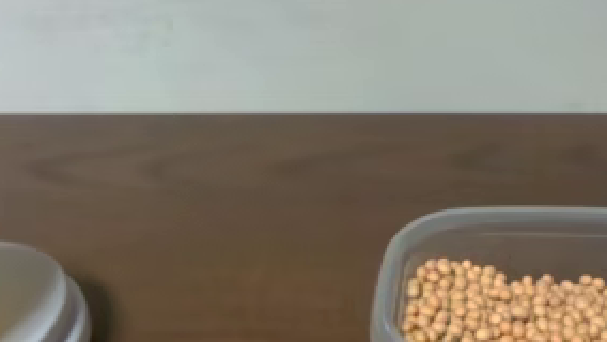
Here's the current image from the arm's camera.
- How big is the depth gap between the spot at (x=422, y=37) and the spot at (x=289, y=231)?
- 12 cm.
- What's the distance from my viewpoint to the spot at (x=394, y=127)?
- 59 cm.
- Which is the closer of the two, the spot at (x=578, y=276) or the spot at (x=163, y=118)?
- The spot at (x=578, y=276).
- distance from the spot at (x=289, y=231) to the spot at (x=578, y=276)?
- 21 cm.
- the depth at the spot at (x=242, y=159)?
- 57 cm.
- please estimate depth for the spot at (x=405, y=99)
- 61 cm.
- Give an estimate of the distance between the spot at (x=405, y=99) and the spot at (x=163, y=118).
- 22 cm.
